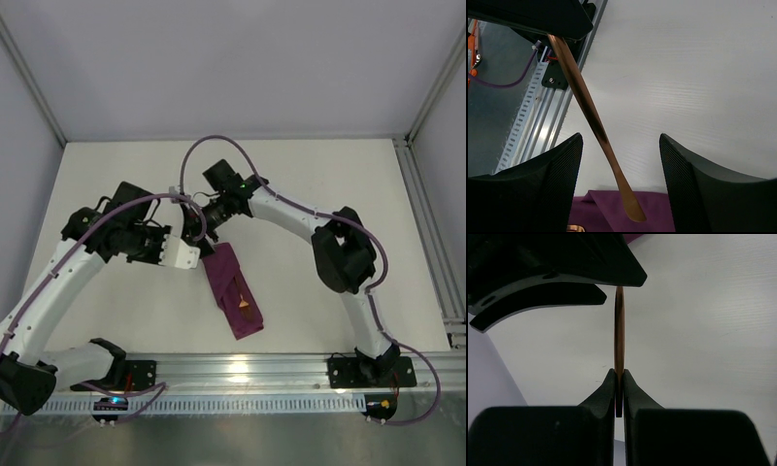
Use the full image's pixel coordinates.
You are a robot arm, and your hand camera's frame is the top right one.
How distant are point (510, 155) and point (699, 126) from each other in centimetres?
37.7

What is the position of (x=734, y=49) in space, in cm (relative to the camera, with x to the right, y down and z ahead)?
(15.0, -9.0, 25.4)

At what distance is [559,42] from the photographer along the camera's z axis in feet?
0.344

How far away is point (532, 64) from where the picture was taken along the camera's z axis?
45.3 centimetres

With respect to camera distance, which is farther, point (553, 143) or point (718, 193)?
point (553, 143)

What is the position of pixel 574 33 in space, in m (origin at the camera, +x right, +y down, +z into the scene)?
(-0.027, -0.045, 0.104)

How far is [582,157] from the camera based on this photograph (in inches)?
12.39

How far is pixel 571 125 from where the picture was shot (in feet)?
1.132

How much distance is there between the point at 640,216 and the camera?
153mm

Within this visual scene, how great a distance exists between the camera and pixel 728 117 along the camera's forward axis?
23.4 centimetres

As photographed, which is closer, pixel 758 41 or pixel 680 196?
pixel 680 196

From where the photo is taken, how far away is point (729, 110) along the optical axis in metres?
0.236

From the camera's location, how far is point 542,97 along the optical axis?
399 millimetres

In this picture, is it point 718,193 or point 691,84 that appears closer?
point 718,193

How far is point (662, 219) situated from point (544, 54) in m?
0.417

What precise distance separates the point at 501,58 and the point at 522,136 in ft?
0.897

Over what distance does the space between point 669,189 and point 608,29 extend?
1.102 feet
